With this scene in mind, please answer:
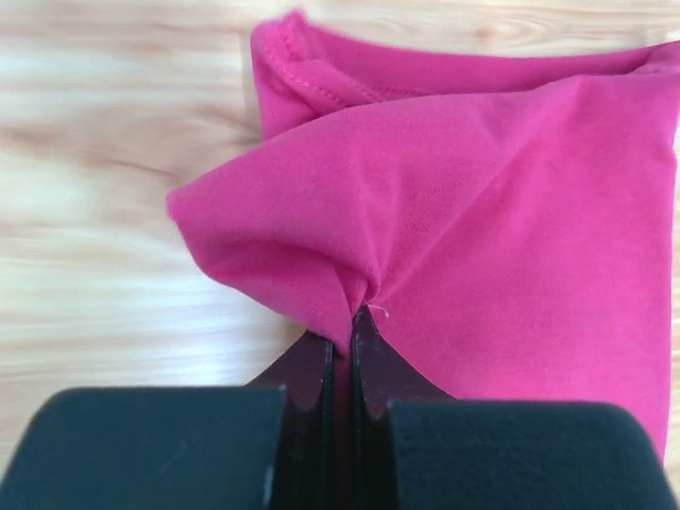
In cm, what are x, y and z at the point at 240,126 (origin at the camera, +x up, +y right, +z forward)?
(5.3, -4.3, 16.9)

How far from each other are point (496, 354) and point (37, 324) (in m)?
0.193

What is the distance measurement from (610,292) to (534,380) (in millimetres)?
54

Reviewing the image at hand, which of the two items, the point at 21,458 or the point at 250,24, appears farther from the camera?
the point at 250,24

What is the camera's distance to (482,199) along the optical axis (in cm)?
17.3

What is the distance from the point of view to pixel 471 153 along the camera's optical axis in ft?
0.520

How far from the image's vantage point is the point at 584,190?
0.600ft

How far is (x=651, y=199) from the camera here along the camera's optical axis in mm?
186

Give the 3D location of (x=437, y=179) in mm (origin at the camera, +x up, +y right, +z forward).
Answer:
(30, 34, 156)

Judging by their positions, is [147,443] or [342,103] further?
[342,103]

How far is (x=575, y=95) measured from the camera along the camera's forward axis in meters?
0.175

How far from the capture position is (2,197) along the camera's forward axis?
0.529 feet

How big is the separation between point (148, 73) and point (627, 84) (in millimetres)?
202

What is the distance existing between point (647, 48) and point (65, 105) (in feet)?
0.815

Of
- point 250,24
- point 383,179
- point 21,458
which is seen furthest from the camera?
point 250,24

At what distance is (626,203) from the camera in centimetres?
18.5

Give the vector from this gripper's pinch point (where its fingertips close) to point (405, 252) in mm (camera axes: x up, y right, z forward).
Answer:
(23, 24, 11)

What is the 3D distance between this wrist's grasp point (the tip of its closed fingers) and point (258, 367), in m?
0.055

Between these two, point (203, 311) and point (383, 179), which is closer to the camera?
point (383, 179)

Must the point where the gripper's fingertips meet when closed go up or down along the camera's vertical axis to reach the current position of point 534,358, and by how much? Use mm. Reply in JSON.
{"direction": "down", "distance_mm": 24}

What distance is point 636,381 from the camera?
0.193 m

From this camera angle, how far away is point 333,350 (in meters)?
0.100

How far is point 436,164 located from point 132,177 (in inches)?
4.74

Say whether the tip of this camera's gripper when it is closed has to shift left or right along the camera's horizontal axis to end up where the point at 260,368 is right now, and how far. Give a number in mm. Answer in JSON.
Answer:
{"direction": "left", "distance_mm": 36}

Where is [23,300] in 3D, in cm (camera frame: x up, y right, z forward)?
(-1.7, -13.1, 16.6)

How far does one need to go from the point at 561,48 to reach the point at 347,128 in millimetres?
113

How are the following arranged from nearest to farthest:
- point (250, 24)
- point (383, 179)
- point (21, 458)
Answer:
point (21, 458)
point (383, 179)
point (250, 24)
